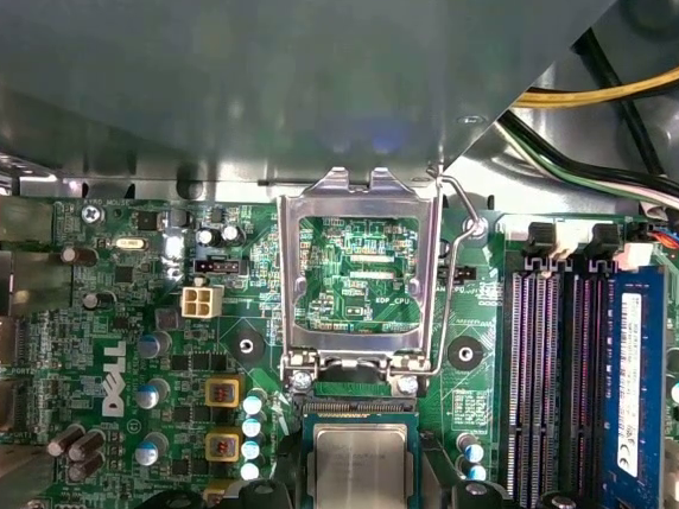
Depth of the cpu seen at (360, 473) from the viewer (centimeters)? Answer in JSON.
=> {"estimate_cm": 14.7}
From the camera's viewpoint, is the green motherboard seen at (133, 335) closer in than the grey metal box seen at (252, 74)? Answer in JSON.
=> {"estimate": false}
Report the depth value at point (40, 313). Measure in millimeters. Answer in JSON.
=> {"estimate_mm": 162}
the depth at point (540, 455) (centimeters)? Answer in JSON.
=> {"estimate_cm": 15.5}
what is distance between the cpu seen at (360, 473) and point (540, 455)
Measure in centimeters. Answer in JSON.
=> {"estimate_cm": 6.2}
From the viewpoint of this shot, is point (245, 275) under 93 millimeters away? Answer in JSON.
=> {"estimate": false}
